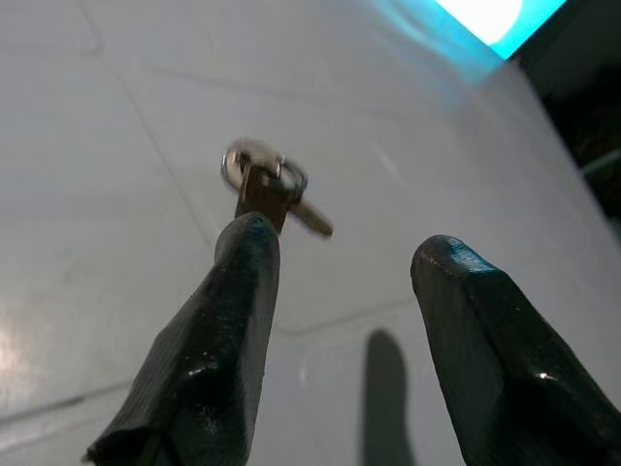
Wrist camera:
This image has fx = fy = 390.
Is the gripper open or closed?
The gripper is open.
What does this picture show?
The picture shows a gripper with two dark fingers above a pale surface on which a small set of what appear to be metal keys is resting.
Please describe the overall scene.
Two dark gripper fingers extend over a pale, smooth surface marked with faint lines. A small metallic bunch that appears to be keys on a ring lies just beyond the tip of the left finger. A bright cyan and white glow is visible at the top right, beside a dark background area.
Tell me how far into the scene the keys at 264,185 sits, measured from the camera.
138mm
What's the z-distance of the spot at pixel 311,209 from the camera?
141mm
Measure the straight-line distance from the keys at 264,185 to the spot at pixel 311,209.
19mm
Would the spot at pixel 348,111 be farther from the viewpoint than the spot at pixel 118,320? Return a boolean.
true
